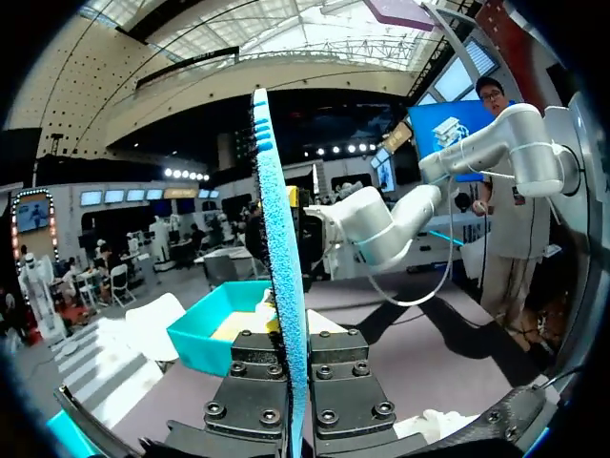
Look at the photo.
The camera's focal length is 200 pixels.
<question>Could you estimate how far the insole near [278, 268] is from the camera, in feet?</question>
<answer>Approx. 0.2 feet.</answer>
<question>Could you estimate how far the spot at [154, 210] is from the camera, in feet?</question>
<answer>Approx. 17.1 feet.</answer>
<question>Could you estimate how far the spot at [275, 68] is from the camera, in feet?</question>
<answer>Approx. 13.3 feet.</answer>
